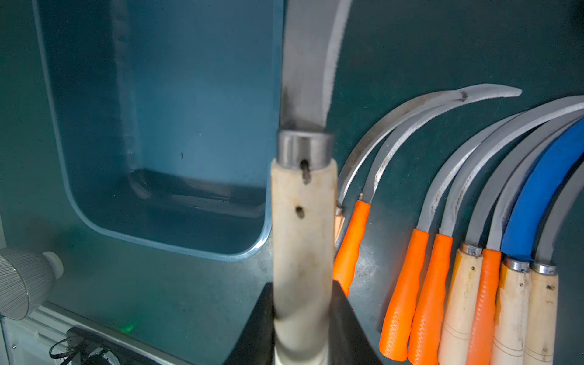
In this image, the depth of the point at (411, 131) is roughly 21 centimeters.
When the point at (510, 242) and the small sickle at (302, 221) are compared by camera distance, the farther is the point at (510, 242).
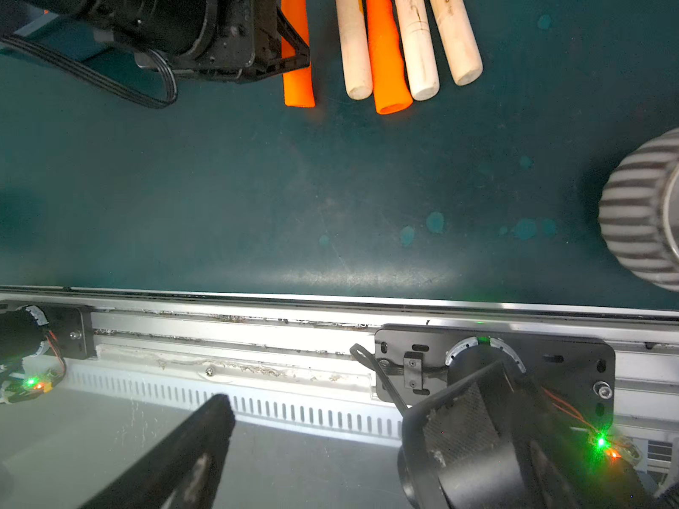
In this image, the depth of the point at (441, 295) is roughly 26 centimeters.
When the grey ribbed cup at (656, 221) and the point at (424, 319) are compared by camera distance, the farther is the point at (424, 319).
